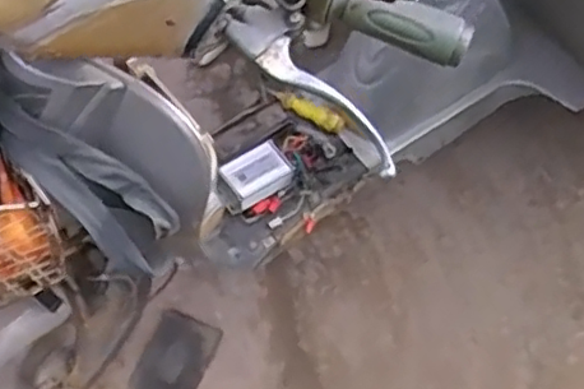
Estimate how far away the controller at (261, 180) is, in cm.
116.2
